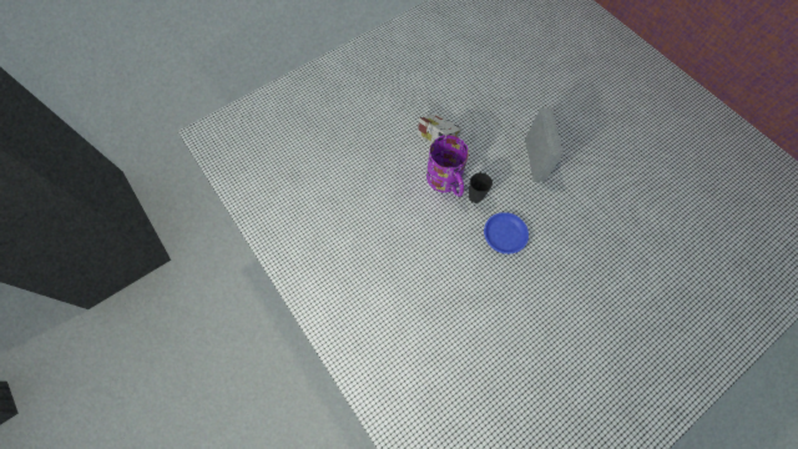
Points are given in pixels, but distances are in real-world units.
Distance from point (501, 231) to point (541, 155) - 18.6cm
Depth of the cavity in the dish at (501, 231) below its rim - 1.2cm
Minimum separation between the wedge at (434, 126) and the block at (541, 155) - 15.2cm
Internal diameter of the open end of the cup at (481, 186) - 4.5cm
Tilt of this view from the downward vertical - 23 degrees
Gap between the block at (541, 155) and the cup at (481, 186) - 11.7cm
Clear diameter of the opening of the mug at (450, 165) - 8.0cm
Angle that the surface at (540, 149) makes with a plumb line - 0 degrees
